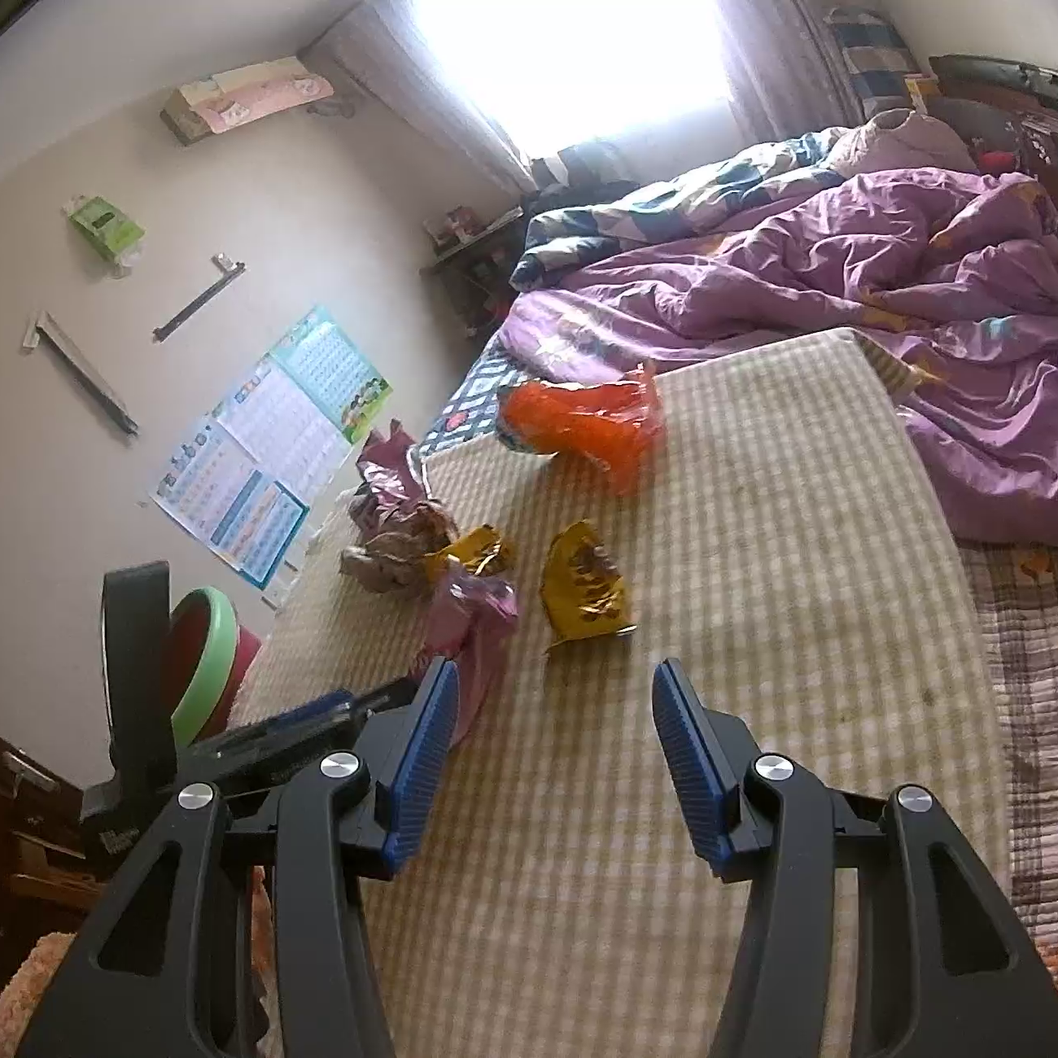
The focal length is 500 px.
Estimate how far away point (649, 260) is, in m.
1.287
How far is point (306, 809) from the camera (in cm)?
6.3
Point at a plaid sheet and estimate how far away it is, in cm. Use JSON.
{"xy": [784, 553], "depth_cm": 22.1}
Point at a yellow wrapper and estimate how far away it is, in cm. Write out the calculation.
Pixel: (584, 592)
Opposite edges: (568, 527), (594, 636)
Size in the image = sqrt((594 - 568)**2 + (636 - 527)**2) = 112 px
Physical size ~ 5.5 cm
Distance from the camera = focal length * physical size / size in the image = 500 * 5.5 / 112 = 24.6 cm
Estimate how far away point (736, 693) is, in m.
0.194
